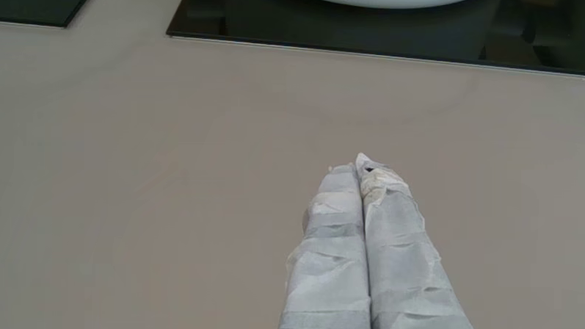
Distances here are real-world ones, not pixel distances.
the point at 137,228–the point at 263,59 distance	7 inches.
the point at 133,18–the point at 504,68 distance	12 inches.
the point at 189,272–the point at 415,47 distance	10 inches.
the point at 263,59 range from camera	14 inches.
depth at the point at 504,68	14 inches.
